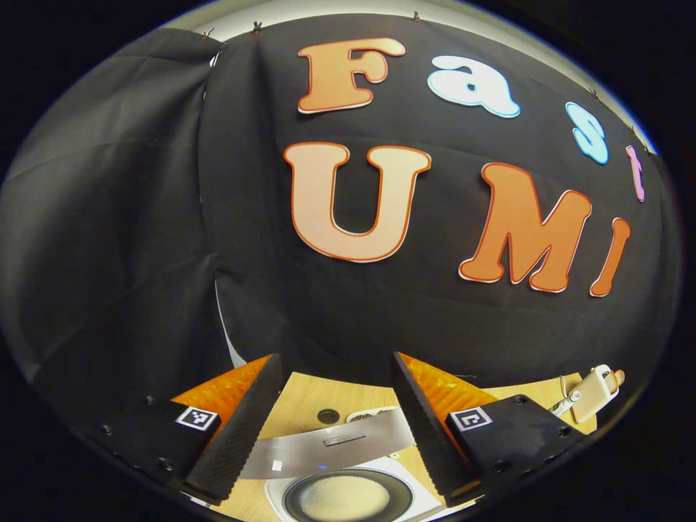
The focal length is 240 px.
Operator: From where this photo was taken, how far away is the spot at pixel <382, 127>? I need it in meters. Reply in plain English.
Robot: Relative to the camera, the spot at pixel <382, 127> sits at a depth of 0.428 meters.
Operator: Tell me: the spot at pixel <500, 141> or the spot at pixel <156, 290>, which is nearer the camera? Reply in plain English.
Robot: Of the spot at pixel <500, 141> and the spot at pixel <156, 290>, the shallower in depth is the spot at pixel <500, 141>.
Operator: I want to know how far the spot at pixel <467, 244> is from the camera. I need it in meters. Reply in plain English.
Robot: The camera is separated from the spot at pixel <467, 244> by 0.462 meters.
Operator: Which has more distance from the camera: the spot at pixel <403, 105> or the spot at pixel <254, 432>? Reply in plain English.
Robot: Comparing the spot at pixel <254, 432> with the spot at pixel <403, 105>, the object at greater depth is the spot at pixel <403, 105>.
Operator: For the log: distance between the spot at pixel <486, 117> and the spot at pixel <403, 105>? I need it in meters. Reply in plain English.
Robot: The direct distance between the spot at pixel <486, 117> and the spot at pixel <403, 105> works out to 0.194 meters.
